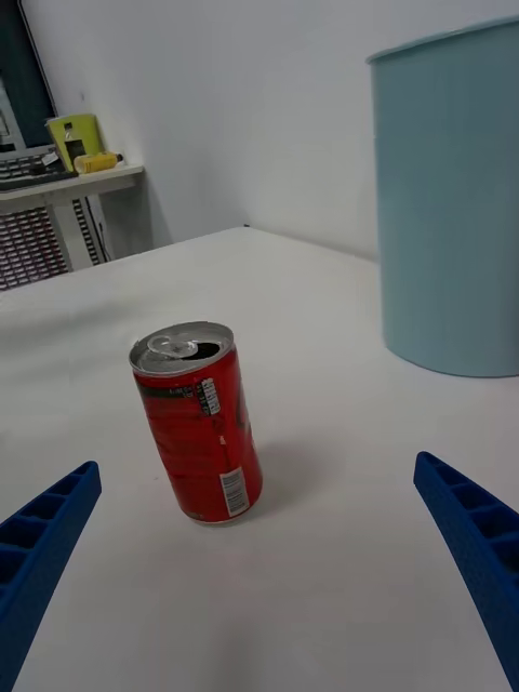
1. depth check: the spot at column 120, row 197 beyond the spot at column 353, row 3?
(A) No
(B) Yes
B
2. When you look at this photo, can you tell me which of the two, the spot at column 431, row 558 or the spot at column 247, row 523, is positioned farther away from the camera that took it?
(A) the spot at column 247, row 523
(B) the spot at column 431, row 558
A
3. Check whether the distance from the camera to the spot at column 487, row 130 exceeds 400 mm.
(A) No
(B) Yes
A
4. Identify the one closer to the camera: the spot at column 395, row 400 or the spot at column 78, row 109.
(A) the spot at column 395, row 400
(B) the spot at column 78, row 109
A
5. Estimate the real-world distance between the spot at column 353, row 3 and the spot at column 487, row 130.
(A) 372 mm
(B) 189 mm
A
